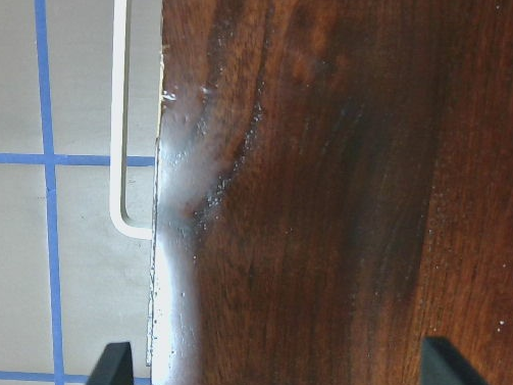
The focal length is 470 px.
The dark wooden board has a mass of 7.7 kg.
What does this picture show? A glossy dark brown wooden surface with worn marks lies beside a pale surface crossed by blue lines, with a white bent bar at the wood's edge.
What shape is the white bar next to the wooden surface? It is a long, straight bar that bends at a rounded corner toward the wood.
Lateral offset direction of the handle at (123, 107) relative to the TCP: left or right? left
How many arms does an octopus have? An octopus has eight arms.
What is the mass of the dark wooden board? It is 7.7 kg.
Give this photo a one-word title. Woodgrain
